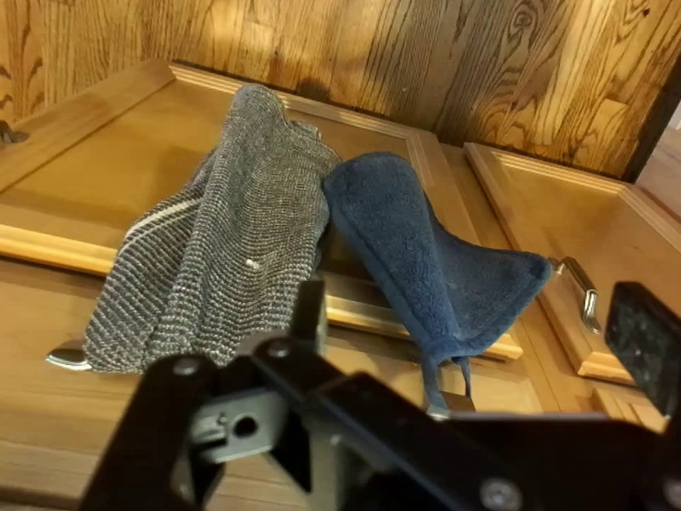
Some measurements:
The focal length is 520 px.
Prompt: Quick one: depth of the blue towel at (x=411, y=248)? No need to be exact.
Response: About 38 cm.

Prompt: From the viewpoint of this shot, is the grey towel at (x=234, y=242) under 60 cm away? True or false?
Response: True.

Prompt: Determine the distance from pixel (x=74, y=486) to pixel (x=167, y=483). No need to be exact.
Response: About 18 cm.

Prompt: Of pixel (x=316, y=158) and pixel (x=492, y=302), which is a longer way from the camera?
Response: Pixel (x=316, y=158).

